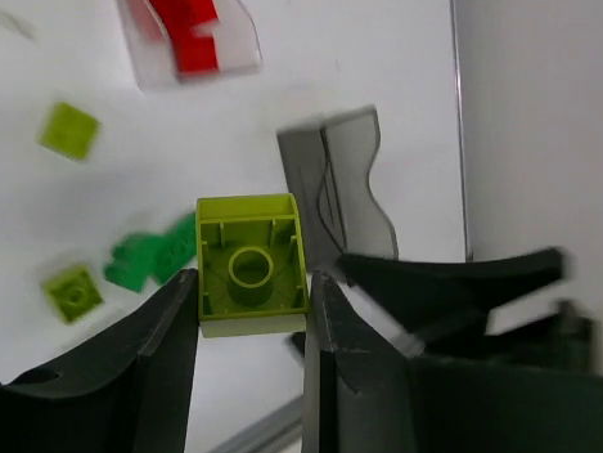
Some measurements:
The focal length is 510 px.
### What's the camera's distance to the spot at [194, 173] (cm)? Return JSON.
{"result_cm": 43.3}

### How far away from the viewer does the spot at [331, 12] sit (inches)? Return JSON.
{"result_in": 21.0}

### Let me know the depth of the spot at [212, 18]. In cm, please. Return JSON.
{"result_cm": 39.4}

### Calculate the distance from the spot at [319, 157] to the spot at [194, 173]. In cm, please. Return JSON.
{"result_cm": 12.4}

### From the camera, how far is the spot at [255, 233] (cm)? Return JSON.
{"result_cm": 16.0}

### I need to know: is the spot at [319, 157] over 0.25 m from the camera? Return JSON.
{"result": true}

